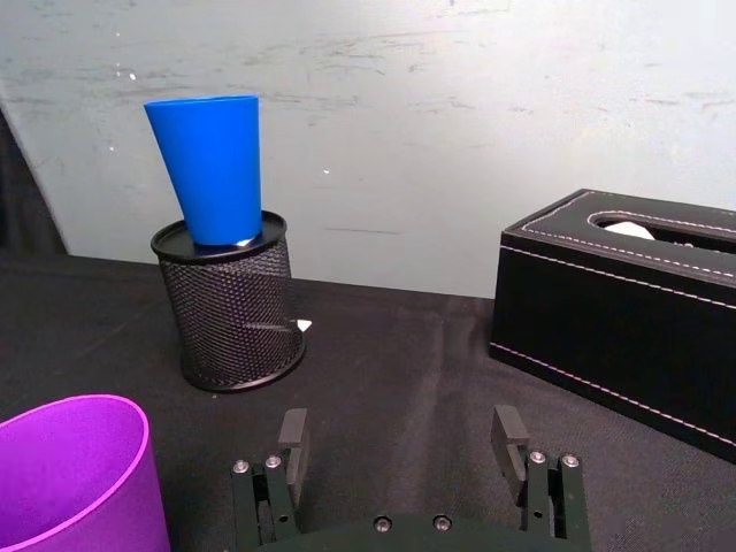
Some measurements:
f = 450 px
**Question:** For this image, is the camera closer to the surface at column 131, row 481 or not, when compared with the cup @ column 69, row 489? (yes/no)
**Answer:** Yes.

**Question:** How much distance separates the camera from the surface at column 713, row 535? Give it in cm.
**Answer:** It's roughly 20.1 cm from the lens.

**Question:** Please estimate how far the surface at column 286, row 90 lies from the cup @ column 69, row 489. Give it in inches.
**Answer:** I get 23.3 in.

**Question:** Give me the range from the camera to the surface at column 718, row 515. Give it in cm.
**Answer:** Somewhere near 20.9 cm.

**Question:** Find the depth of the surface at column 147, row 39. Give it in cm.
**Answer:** Approximately 68.4 cm.

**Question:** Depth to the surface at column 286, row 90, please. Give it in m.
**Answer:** That's 0.649 m.

